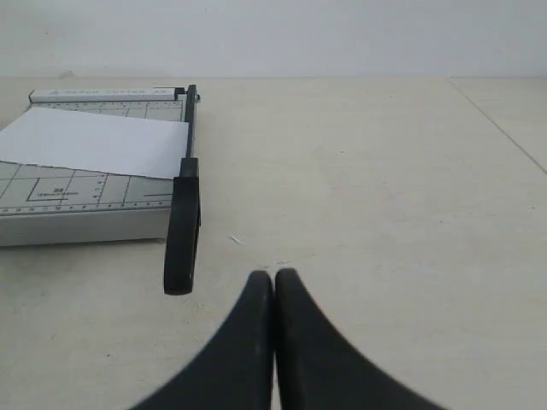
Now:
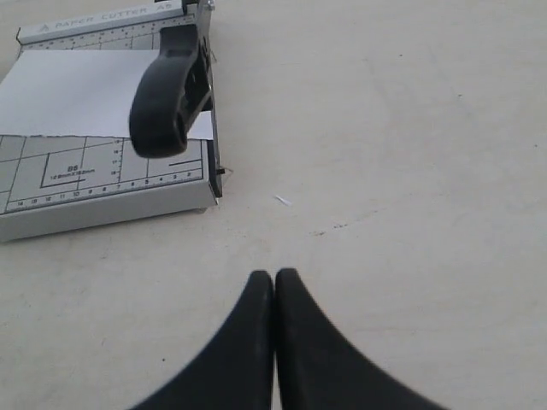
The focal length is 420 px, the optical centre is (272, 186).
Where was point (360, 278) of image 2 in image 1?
hidden
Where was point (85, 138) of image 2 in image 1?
[75, 171]
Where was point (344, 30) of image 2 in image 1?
[300, 130]
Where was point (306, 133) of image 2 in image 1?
[262, 195]
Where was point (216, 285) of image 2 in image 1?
[168, 299]
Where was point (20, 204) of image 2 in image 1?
[5, 211]
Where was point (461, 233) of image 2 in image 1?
[380, 276]
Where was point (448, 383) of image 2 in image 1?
hidden
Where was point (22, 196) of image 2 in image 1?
[8, 205]
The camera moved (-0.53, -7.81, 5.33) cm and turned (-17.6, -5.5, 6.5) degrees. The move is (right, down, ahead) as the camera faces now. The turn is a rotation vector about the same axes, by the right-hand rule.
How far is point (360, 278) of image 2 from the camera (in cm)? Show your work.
Same point in image 1: hidden, so can't triangulate
Estimated depth ≈ 28.2 cm
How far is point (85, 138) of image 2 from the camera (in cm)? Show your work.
Same point in image 1: (75, 171)
Lens distortion: small
With the camera's turn undone = (75, 171) rotated by (17.6, 5.5, -6.5) degrees = (106, 61)
Parallax in y = 61 - 138 = -77 px
Pixels from centre = 61 - 186 = -125 px
Depth = (focal length · move down - pixels from centre · move ahead) / parallax = (420 · (-7.81) - (-125) · 5.33) / (-77) = (-3280.2 - (-666.25)) / (-77) = -2613.95 / (-77) = 33.9 cm
